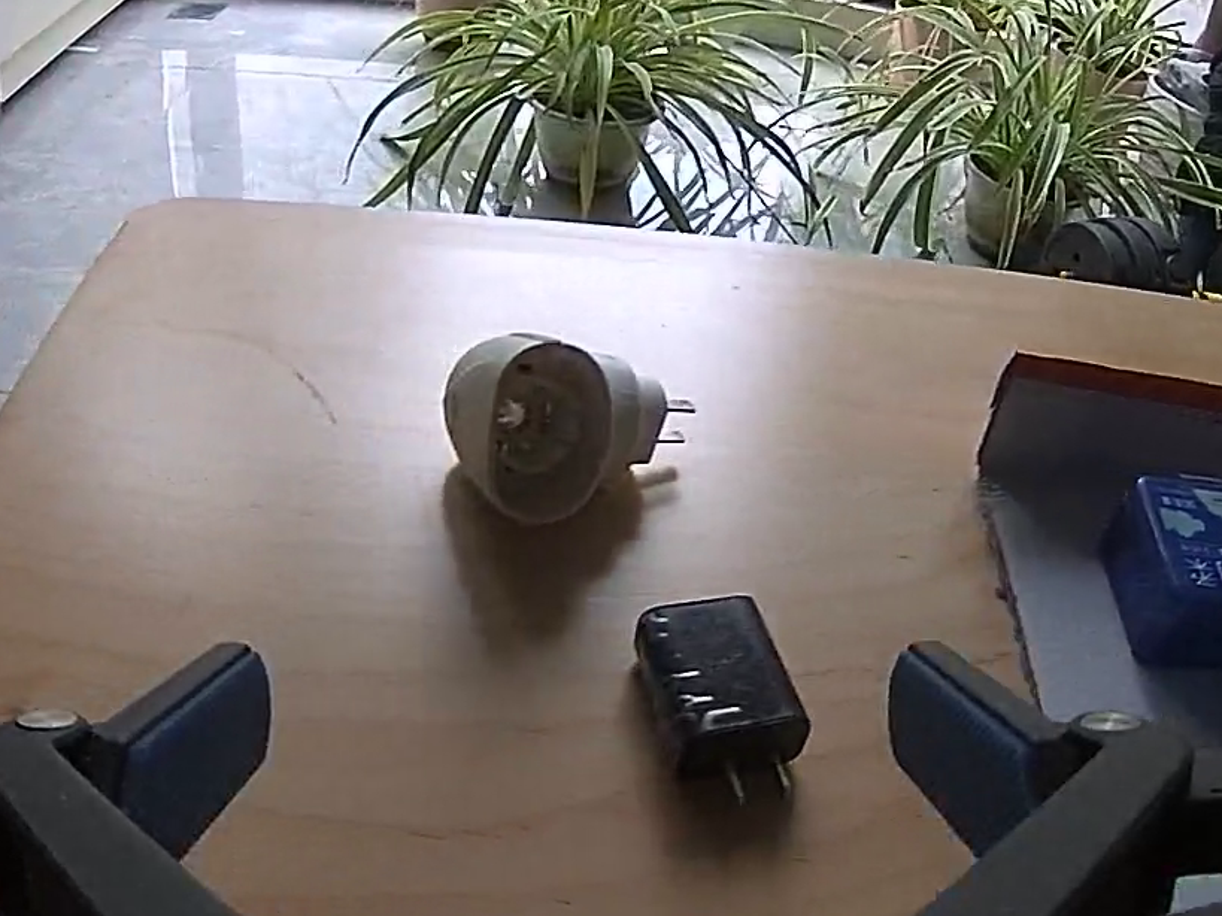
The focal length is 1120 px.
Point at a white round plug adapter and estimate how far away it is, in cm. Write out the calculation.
Location: (540, 428)
Edge pixels: (463, 477), (620, 358)
Size in the image = √((620 - 463)² + (477 - 358)²) = 197 px
Actual size ≈ 5.8 cm
Distance from the camera = focal length × actual size / size in the image = 1120 × 5.8 / 197 = 33.0 cm
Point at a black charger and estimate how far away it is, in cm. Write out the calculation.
Location: (719, 685)
Edge pixels: (650, 718), (787, 670)
Size in the image = √((787 - 650)² + (718 - 670)²) = 145 px
Actual size ≈ 3.7 cm
Distance from the camera = focal length × actual size / size in the image = 1120 × 3.7 / 145 = 28.6 cm
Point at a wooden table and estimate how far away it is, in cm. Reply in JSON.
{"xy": [291, 461], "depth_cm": 35.4}
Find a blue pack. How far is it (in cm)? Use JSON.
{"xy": [1186, 581], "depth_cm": 29.4}
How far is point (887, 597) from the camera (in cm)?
33.0
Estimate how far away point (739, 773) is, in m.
0.270
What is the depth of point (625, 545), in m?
0.338
